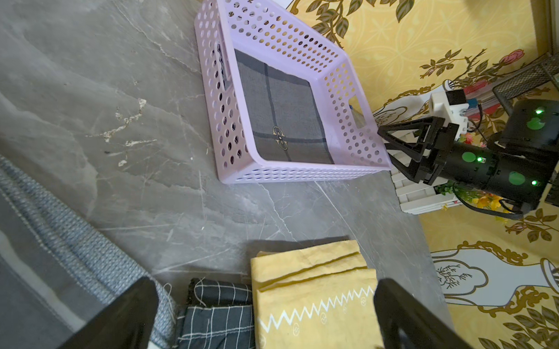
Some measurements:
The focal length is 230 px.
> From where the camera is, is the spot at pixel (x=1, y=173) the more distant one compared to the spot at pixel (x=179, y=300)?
no
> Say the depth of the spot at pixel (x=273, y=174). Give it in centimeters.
27.2 cm
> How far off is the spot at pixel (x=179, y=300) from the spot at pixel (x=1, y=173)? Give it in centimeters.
15.2 cm
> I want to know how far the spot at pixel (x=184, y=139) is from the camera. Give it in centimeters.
25.2 cm
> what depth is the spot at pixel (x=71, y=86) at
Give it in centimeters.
18.9 cm
